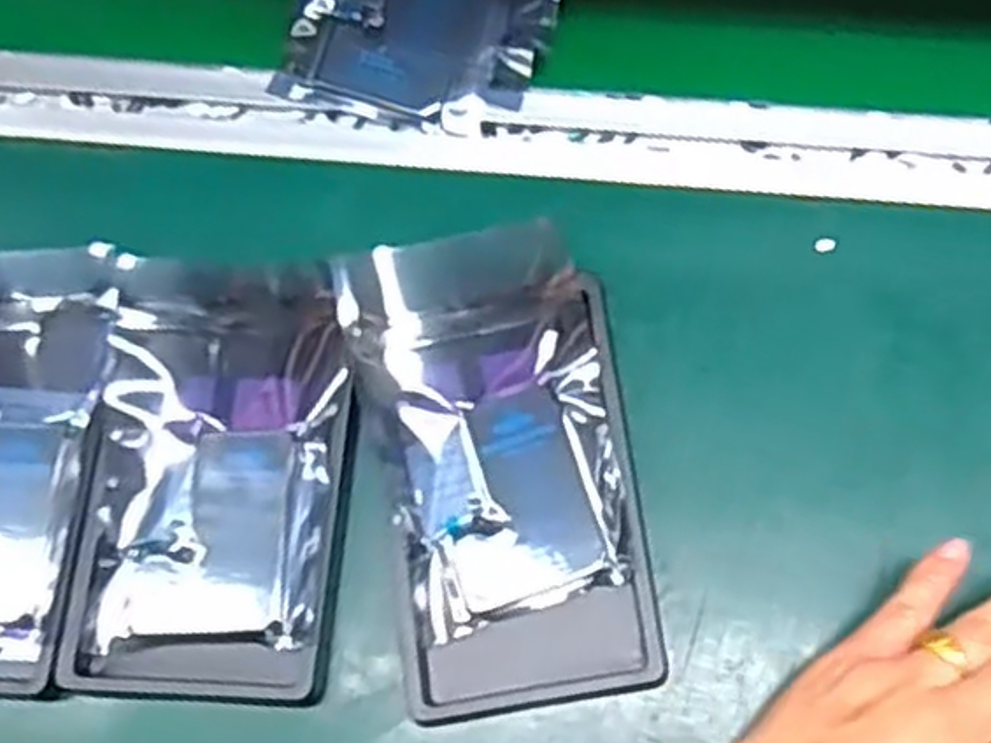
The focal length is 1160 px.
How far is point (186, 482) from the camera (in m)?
0.42
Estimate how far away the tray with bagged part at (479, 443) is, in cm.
43.1
